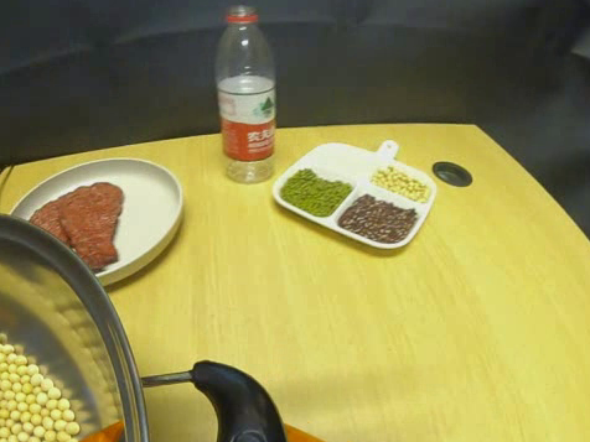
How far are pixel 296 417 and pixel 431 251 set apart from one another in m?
0.226

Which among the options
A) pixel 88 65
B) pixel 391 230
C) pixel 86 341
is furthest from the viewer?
pixel 88 65

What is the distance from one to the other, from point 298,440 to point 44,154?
0.590m

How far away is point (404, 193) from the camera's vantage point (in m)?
0.439

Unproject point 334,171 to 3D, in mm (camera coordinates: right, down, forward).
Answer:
(48, -66, 466)

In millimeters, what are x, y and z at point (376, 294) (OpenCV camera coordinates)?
(74, 71, 344)

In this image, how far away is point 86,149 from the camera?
53.0cm

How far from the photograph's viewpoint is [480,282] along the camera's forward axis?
35.4 cm

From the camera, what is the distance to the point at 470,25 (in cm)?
49.7

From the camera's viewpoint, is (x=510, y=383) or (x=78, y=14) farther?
(x=78, y=14)

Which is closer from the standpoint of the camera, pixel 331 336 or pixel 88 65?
pixel 331 336

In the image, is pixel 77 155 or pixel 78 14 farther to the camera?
pixel 77 155

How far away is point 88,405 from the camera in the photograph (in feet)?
0.447

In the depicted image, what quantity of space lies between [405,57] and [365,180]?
0.824 ft

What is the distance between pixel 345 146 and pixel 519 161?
1.338 feet

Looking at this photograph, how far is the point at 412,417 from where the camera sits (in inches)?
9.79

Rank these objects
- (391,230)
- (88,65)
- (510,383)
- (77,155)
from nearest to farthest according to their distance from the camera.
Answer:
(510,383)
(391,230)
(88,65)
(77,155)

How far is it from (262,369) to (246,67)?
32.1cm

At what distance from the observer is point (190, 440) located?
22.7cm

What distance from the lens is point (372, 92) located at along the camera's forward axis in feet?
1.852

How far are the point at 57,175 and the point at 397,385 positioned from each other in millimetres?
452

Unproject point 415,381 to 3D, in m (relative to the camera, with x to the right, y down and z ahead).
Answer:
(0.100, 0.133, 0.273)

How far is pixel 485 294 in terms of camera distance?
0.343 m
